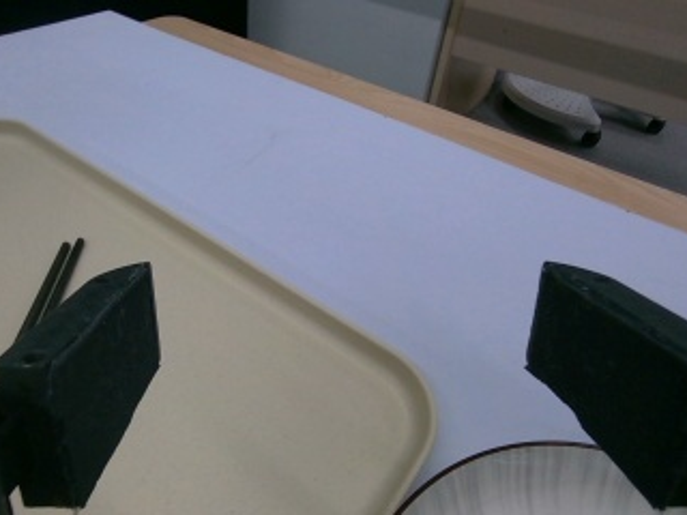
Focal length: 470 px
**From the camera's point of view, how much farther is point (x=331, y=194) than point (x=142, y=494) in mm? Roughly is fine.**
~154 millimetres.

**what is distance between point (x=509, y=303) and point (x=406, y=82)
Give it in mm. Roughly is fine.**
~1308 millimetres.

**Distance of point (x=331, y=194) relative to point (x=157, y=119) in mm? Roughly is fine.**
~170 millimetres.

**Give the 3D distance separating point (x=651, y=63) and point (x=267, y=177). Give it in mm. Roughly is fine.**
~1159 millimetres.

